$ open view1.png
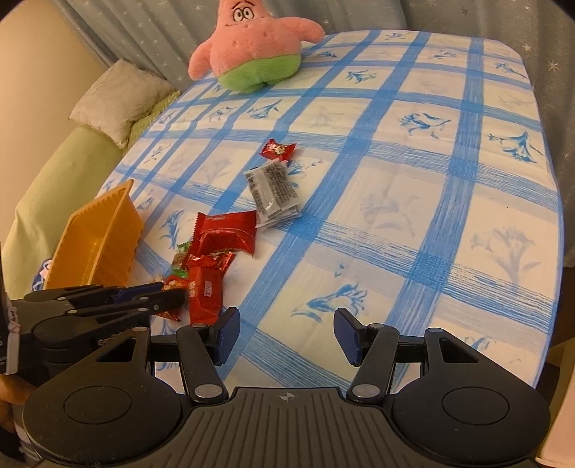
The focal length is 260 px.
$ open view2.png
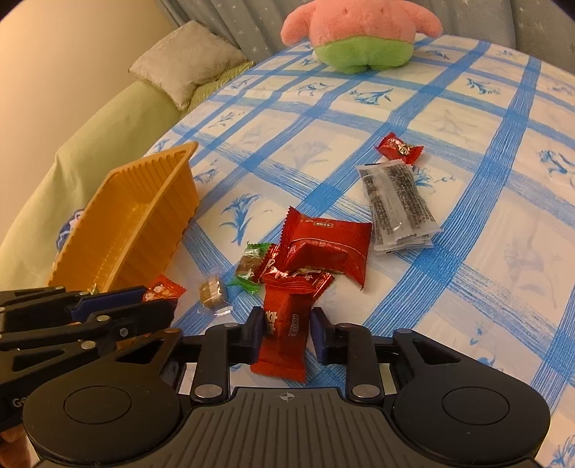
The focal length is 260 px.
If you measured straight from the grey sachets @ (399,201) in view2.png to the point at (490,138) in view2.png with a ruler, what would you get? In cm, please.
14.4 centimetres

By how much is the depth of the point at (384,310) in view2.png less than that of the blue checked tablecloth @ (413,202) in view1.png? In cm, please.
5.0 centimetres

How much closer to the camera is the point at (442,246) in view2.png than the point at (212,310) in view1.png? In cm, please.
5.8 centimetres

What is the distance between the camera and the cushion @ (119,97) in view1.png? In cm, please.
95.0 centimetres

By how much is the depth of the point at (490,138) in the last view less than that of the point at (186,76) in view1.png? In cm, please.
83.2 centimetres

